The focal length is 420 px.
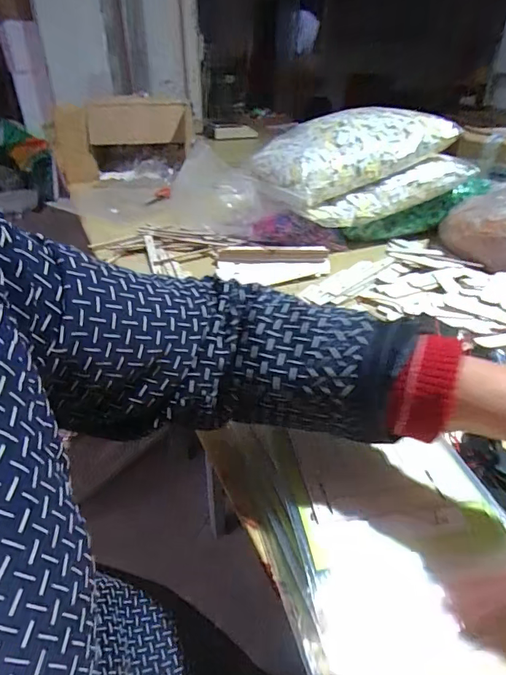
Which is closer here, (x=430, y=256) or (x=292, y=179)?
(x=292, y=179)

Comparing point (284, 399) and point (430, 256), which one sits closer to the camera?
point (284, 399)

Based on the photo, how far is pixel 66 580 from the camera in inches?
7.20

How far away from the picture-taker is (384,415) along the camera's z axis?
27.7 centimetres

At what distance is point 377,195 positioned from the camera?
772mm

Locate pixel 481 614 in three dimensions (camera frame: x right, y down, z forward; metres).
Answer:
(0.151, 0.183, 0.281)

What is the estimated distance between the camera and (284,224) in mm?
804

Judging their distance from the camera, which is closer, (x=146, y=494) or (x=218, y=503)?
(x=218, y=503)

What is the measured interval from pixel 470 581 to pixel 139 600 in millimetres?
322

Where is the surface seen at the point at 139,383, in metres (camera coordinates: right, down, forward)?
(-0.076, 0.031, 0.284)

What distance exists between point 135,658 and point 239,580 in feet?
2.343

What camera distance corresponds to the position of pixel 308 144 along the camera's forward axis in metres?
0.770

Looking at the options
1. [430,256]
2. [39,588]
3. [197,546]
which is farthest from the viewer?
[197,546]

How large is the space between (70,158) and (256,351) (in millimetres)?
1288

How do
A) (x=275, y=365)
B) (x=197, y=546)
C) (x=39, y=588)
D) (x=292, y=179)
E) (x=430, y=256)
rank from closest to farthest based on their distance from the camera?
(x=39, y=588)
(x=275, y=365)
(x=292, y=179)
(x=430, y=256)
(x=197, y=546)

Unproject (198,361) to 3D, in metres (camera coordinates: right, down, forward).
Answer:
(-0.038, 0.017, 0.300)

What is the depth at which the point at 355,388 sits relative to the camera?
276mm

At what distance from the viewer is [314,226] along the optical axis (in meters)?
0.793

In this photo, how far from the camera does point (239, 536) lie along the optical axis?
1087 mm

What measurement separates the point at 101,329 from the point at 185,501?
43.44 inches

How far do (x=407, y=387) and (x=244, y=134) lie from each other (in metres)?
2.001

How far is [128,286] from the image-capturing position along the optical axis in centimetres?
26.6

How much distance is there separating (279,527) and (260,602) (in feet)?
2.716
